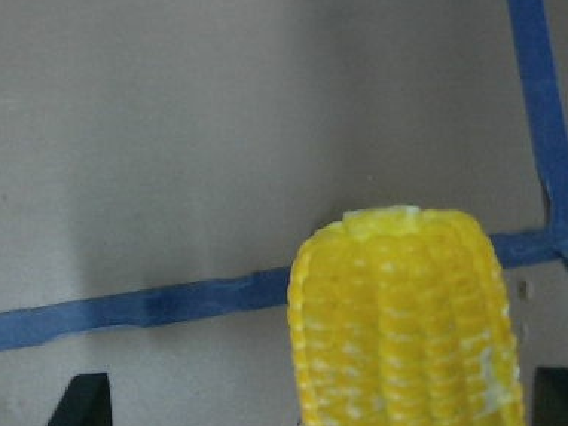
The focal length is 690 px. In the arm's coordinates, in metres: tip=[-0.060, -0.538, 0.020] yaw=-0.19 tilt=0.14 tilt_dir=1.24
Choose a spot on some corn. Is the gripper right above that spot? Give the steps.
Corn: at (399, 322)
Where the gripper would land: (316, 386)
Offset right in the picture ≈ 0.017 m
Offset up in the picture ≈ 0.017 m
Picture right, in the arm's axes = (cos(yaw), sin(yaw)) = (cos(-0.19), sin(-0.19)) = (0.982, -0.189)
Picture up, in the arm's axes = (-sin(yaw), cos(yaw)) = (0.189, 0.982)
Move = offset right × picture right + offset up × picture up = 0.017 × (0.982, -0.189) + 0.017 × (0.189, 0.982) = (0.020, 0.013) m
Target = tip + move = (-0.060, -0.538) + (0.020, 0.013) = (-0.040, -0.525) m
Distance to move = √(0.020² + 0.013²) = 0.024 m
Lined up (within 0.02 m)? 0.024 ≥ 0.02, so no
